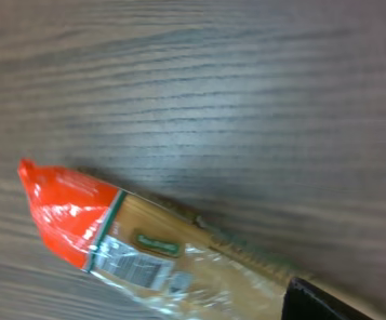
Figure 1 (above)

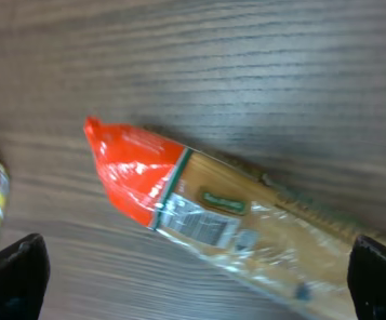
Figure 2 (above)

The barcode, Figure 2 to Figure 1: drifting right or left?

Left

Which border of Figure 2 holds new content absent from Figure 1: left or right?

Left

